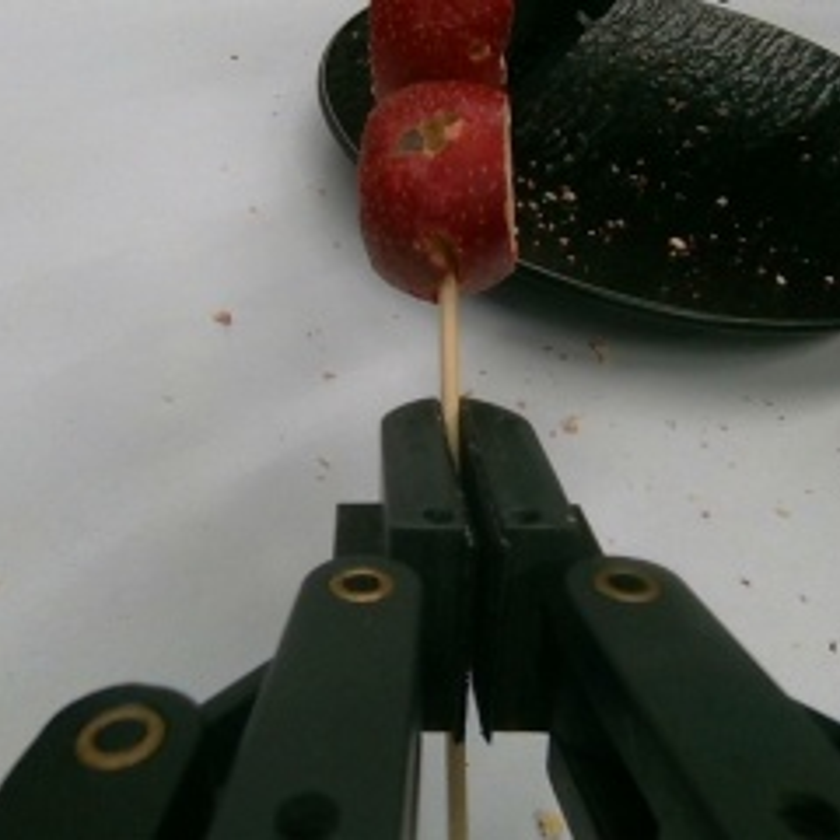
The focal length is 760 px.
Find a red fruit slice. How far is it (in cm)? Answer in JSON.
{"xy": [435, 141], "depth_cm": 9.9}
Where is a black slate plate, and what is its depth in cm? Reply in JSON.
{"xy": [750, 197], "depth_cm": 23.9}
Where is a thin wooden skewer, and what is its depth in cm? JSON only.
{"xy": [449, 362], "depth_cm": 11.1}
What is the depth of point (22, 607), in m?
0.139
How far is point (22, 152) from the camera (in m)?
0.232
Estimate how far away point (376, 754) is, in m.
0.052
